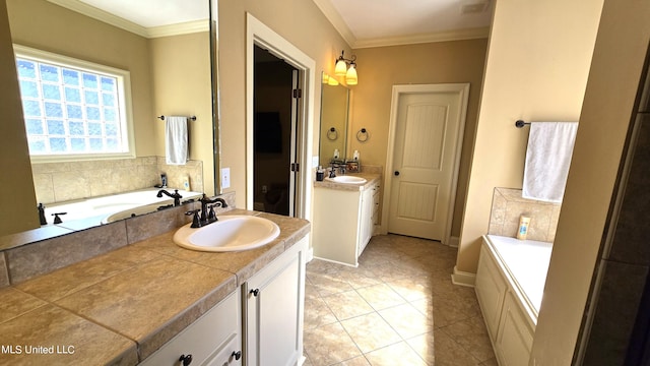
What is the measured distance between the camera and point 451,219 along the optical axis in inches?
141

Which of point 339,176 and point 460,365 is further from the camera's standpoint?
point 339,176

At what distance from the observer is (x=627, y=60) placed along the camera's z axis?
53 cm

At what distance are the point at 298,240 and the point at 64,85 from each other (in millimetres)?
1063

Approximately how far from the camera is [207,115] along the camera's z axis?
1.50m

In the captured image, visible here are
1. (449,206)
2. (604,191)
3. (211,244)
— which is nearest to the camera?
(604,191)

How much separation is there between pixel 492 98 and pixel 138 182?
103 inches

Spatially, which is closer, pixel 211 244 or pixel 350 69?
pixel 211 244

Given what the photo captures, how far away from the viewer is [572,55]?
208 centimetres

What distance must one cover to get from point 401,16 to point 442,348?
311cm

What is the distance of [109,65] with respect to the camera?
3.47ft

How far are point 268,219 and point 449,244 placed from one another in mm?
3003

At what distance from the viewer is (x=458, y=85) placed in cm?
332

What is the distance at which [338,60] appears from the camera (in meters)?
3.06

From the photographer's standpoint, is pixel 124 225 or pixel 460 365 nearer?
pixel 124 225

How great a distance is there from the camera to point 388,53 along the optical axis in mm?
3561

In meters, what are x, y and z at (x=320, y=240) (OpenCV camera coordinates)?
(-0.05, 0.64, 2.99)

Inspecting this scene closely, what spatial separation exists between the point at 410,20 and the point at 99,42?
9.75ft

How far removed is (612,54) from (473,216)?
7.09ft

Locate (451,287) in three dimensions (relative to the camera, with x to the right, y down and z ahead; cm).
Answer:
(122, 100, 259)

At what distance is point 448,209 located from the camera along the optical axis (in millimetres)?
3615

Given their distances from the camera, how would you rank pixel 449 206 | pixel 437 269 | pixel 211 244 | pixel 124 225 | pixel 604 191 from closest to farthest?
pixel 604 191 < pixel 124 225 < pixel 211 244 < pixel 437 269 < pixel 449 206

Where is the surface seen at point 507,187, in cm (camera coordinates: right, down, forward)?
(162, 4, 239)
